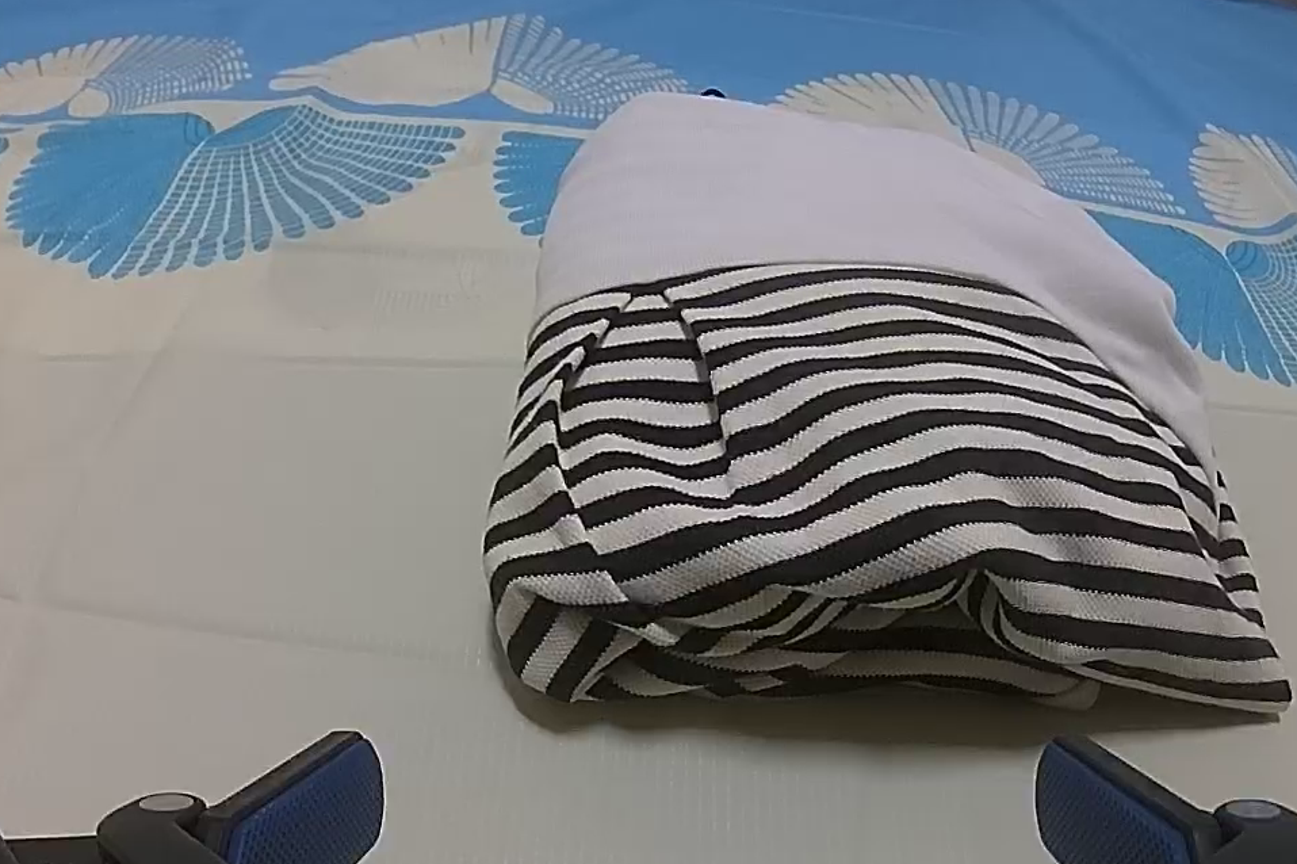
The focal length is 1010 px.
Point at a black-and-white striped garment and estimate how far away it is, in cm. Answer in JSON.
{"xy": [766, 478], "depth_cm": 26.7}
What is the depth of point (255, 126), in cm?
51.5
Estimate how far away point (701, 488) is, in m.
0.268
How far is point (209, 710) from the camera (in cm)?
27.9
